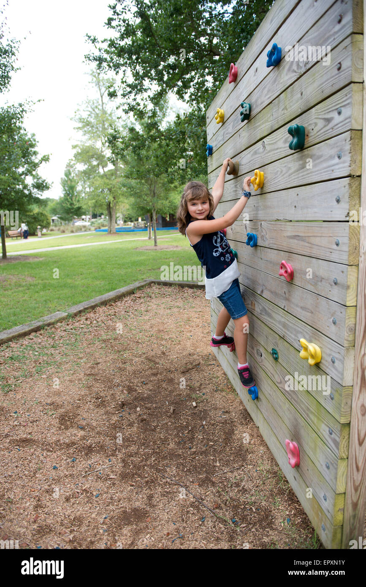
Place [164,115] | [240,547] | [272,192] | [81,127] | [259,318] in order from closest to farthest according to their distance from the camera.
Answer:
[240,547]
[272,192]
[259,318]
[164,115]
[81,127]

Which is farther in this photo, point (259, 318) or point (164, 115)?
point (164, 115)

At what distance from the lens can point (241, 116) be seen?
271cm

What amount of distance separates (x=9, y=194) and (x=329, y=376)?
1270 cm

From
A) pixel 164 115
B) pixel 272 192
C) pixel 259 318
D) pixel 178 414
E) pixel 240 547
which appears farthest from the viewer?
pixel 164 115

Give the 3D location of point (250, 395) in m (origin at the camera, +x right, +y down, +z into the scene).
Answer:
(0.57, 0.86, 3.04)

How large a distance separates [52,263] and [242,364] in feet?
39.7

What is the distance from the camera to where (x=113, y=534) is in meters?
2.04

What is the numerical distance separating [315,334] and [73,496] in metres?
1.87

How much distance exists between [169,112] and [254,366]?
16.4 meters

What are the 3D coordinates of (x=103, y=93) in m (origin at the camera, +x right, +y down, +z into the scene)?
(-7.09, -17.73, 32.00)

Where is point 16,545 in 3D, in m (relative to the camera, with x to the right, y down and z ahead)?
(-0.92, 1.39, 1.99)

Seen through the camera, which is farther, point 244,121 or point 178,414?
point 178,414

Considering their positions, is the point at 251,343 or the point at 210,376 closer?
the point at 251,343

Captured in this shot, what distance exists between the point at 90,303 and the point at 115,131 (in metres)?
6.98

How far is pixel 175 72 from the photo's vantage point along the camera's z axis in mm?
9125

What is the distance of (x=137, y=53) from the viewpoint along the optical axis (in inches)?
357

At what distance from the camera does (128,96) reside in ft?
34.4

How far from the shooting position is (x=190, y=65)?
356 inches

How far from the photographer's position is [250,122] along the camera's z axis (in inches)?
105

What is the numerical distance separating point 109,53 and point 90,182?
984 inches

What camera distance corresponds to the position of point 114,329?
579 cm

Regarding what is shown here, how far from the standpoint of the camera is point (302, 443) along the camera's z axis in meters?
2.02
